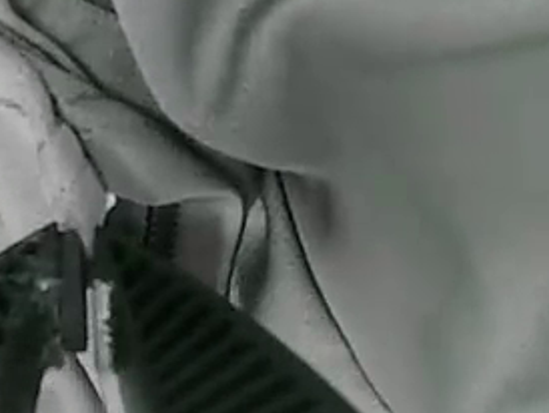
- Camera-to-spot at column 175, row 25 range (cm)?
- 12.2 centimetres
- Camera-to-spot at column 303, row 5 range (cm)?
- 12.2 centimetres
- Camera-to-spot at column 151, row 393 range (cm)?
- 10.2 centimetres
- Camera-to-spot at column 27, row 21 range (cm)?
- 12.5 centimetres
